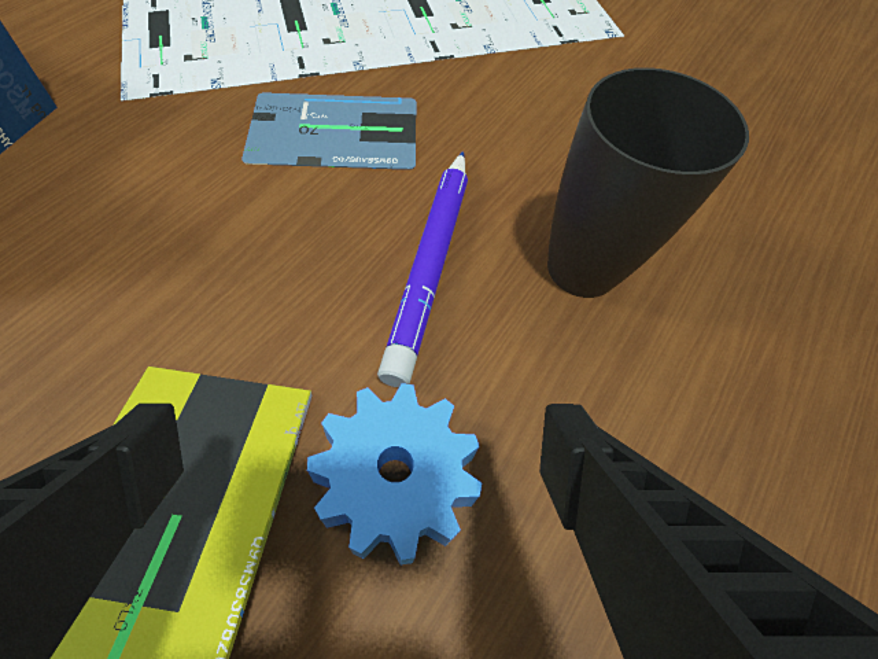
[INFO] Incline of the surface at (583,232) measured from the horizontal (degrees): 83
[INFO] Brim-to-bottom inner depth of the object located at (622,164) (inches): 3.0
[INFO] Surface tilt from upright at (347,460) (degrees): 90
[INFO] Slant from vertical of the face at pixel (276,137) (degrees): 90
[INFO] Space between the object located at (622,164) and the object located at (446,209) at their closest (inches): 1.6
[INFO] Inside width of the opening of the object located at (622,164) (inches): 1.9
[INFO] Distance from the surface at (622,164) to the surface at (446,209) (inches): 3.4
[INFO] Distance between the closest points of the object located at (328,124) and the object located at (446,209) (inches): 0.7
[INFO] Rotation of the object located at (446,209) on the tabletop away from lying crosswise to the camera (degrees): 77
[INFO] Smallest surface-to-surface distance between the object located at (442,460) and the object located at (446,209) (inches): 0.2
